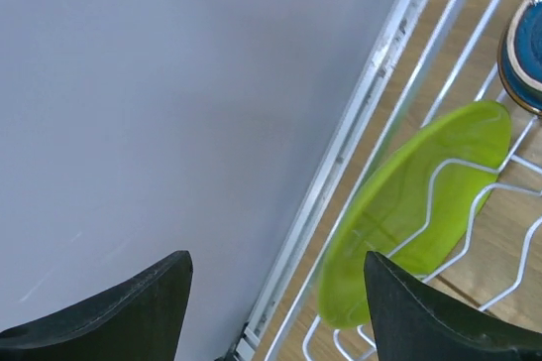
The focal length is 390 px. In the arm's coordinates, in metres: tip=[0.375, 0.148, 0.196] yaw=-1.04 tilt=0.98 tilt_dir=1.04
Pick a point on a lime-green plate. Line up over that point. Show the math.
Lime-green plate: at (386, 210)
Going straight down, the gripper lands at: (325, 248)
Gap right in the picture ≈ 0.019 m
Gap up in the picture ≈ 0.017 m
Picture right, in the arm's axes = (cos(yaw), sin(yaw)) = (cos(-1.04), sin(-1.04)) = (0.506, -0.862)
Picture up, in the arm's axes = (-sin(yaw), cos(yaw)) = (0.862, 0.506)
Move = gap right × picture right + gap up × picture up = 0.019 × (0.506, -0.862) + 0.017 × (0.862, 0.506) = (0.024, -0.008) m
New position = tip + move = (0.375, 0.148) + (0.024, -0.008) = (0.399, 0.140) m
Distance to move = √(0.024² + (-0.008)²) = 0.025 m
Lined up to begin with (within 0.02 m)? 0.025 ≥ 0.02, so no
